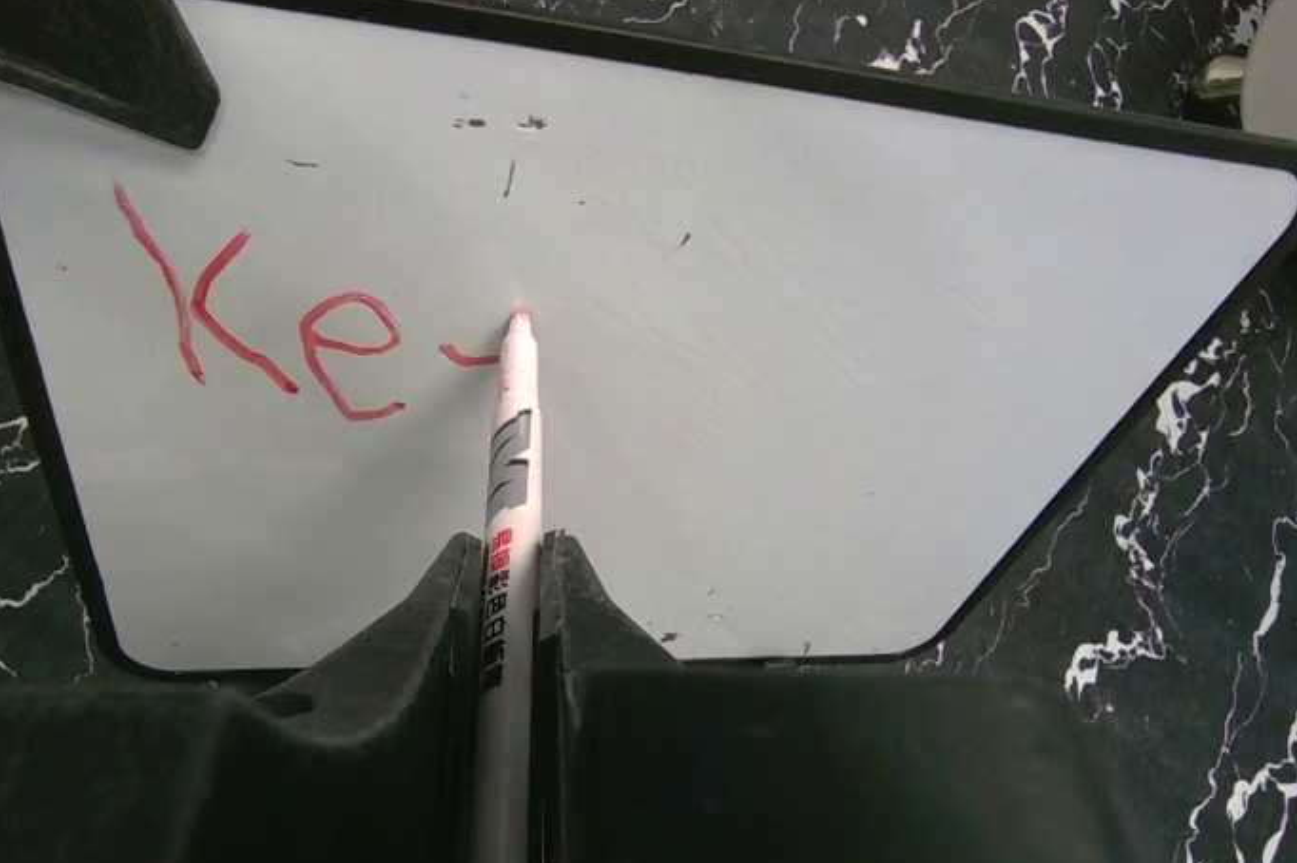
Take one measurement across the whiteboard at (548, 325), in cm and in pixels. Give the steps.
Actual size: about 28.8 cm
Endpoints: (29, 337), (1211, 311)
Size in the image = sqrt((1211 - 29)^2 + (337 - 311)^2) = 1182 px
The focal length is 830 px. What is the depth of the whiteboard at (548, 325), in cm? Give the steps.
Distance = focal length * actual size / size in the image = 830 * 28.8 / 1182 = 20.2 cm
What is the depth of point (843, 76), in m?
0.159
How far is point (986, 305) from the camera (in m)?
0.206
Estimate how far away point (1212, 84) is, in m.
0.449
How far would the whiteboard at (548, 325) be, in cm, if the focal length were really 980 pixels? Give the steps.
Distance = focal length * actual size / size in the image = 980 * 28.8 / 1182 = 23.9 cm
